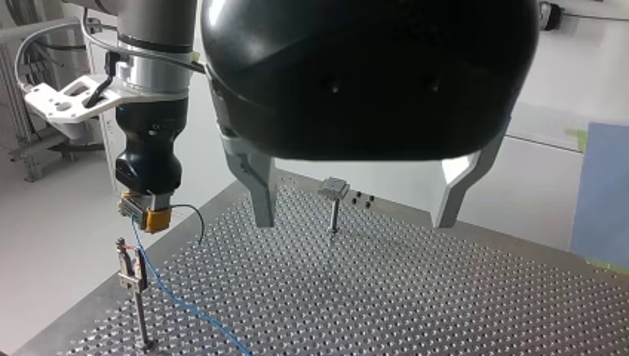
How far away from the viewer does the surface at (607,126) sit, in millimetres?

1152 mm

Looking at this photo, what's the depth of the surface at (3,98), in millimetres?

2004 mm

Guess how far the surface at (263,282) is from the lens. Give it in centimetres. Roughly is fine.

71 cm

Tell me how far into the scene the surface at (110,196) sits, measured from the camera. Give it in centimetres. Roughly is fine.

207 cm

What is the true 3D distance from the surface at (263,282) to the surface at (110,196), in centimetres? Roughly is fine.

161 cm

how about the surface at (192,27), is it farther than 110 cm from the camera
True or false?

False

